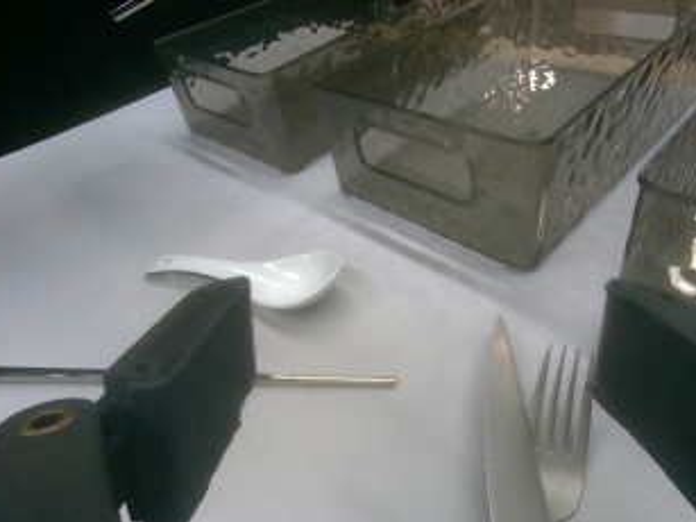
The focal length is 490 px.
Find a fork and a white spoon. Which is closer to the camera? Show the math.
Fork: at (558, 425), depth ≈ 19.6 cm
White spoon: at (291, 280), depth ≈ 27.5 cm
Compare the depths: 19.6 < 27.5
Answer: fork
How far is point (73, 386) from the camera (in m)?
0.24
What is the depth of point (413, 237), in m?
0.29
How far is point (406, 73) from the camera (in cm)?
34.5
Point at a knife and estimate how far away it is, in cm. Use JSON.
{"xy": [515, 493], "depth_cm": 16.8}
